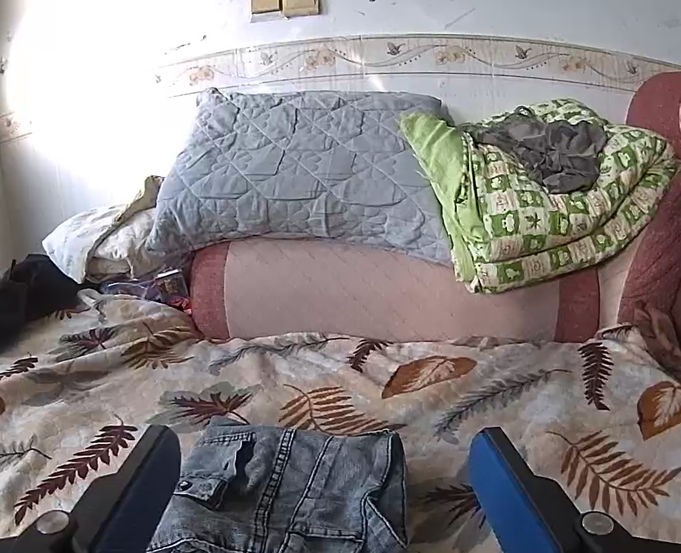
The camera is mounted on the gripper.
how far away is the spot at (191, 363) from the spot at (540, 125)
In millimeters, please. 769 mm
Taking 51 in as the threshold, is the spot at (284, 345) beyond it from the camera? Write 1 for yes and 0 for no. 0
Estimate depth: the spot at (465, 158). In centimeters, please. 73.2 cm
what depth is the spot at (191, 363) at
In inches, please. 28.5 in
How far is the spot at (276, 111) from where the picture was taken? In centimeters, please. 90.9 cm
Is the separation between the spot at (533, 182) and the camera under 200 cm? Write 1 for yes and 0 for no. 1
